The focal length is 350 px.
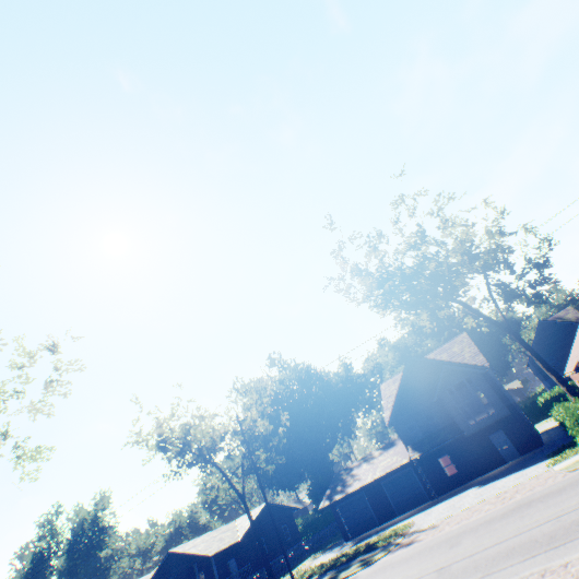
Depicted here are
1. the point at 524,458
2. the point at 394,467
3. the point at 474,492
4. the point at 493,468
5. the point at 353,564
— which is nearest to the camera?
the point at 353,564

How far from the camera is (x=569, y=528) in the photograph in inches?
457

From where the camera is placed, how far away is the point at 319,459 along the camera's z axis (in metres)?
60.0

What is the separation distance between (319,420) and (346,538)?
89.7 feet

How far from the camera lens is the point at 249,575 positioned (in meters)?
38.5

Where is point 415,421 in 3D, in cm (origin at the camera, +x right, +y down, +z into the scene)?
(1207, 1254, 3350)

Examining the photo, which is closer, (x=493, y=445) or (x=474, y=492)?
(x=474, y=492)

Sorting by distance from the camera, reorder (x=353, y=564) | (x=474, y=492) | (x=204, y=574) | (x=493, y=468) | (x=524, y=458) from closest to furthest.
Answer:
1. (x=353, y=564)
2. (x=474, y=492)
3. (x=524, y=458)
4. (x=493, y=468)
5. (x=204, y=574)

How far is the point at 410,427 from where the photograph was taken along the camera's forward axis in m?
37.7

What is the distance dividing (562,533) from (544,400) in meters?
25.8

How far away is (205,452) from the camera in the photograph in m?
35.8

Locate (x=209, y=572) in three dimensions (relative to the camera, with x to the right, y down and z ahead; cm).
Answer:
(-917, 3274, 4194)

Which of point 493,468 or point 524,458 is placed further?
point 493,468

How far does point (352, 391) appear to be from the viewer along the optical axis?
67.7 m

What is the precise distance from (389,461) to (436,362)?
10.7 meters

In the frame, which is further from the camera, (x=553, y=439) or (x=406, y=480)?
(x=406, y=480)

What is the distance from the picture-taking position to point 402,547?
68.1 ft

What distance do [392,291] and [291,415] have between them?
47806 mm

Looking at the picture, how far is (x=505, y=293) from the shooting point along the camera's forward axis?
997 inches

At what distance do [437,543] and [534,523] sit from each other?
6083mm

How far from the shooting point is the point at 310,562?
34.4 metres

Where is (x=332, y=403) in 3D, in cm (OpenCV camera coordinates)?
(831, 2163, 6686)

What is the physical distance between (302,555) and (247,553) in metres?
6.09
